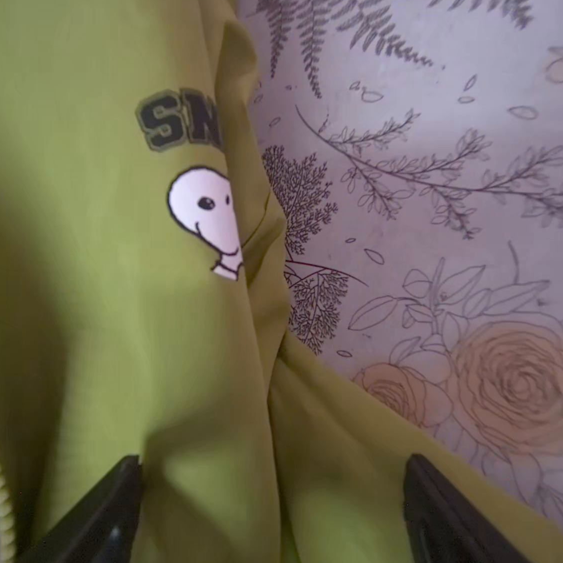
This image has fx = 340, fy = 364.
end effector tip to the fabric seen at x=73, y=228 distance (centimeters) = 8.2
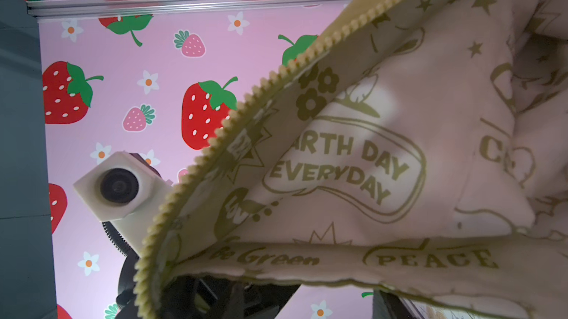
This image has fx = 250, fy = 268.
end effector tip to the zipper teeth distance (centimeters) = 5.5
